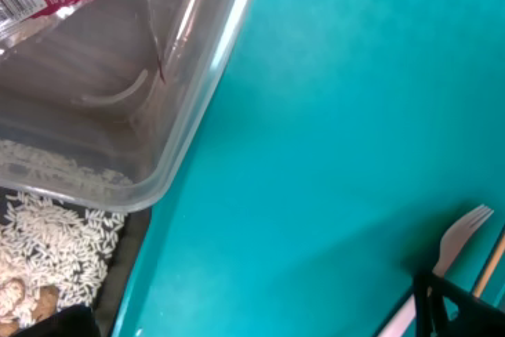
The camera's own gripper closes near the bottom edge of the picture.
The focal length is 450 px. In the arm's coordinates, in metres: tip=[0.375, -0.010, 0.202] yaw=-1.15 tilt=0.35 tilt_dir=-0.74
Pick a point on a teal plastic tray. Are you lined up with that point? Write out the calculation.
Teal plastic tray: pixel (429, 33)
Where the gripper would land: (207, 126)
Offset right in the image ≈ 0.153 m
Offset up in the image ≈ 0.056 m
Image right, in the arm's axes = (cos(yaw), sin(yaw)) = (cos(-1.15), sin(-1.15)) = (0.408, -0.913)
Image up, in the arm's axes = (-sin(yaw), cos(yaw)) = (0.913, 0.408)
Move = offset right × image right + offset up × image up = 0.153 × (0.408, -0.913) + 0.056 × (0.913, 0.408) = (0.114, -0.117) m
New position = tip + move = (0.375, -0.010) + (0.114, -0.117) = (0.489, -0.127) m
Length of the move = √(0.114² + (-0.117)²) = 0.163 m
Lined up (within 0.02 m)? 0.163 ≥ 0.02, so no
